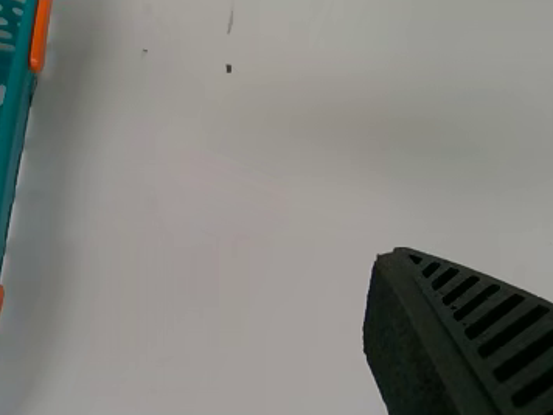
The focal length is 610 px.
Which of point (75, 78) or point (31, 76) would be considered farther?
point (75, 78)

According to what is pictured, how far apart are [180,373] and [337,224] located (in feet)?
0.452

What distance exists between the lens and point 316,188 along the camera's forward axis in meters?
0.406

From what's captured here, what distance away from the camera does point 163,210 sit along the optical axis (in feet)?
1.256

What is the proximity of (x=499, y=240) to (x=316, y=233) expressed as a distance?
0.122 m

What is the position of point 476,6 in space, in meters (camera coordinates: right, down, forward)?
(0.143, -0.145, 0.463)

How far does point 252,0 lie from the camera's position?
1.416 ft

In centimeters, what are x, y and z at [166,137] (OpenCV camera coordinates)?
(-7.3, -4.6, 39.5)

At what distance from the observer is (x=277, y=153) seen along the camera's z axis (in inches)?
16.01

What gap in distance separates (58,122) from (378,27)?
233 millimetres

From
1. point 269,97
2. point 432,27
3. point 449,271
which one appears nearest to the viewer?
point 449,271

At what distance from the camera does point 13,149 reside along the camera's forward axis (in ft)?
1.046

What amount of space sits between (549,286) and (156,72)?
0.294 metres

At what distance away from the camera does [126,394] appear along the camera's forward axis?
35.2 cm

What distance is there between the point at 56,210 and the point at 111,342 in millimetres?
90

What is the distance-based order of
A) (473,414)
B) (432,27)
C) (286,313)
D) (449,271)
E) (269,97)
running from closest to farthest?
(473,414) → (449,271) → (286,313) → (269,97) → (432,27)

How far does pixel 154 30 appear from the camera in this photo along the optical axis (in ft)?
1.352

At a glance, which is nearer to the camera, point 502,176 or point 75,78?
point 75,78

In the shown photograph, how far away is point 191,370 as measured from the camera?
362mm

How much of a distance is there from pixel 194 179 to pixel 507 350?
32.0 centimetres

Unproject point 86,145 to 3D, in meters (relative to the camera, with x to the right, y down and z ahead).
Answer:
(-0.124, -0.041, 0.384)

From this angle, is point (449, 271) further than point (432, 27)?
No

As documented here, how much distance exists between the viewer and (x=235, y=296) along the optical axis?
14.90 inches
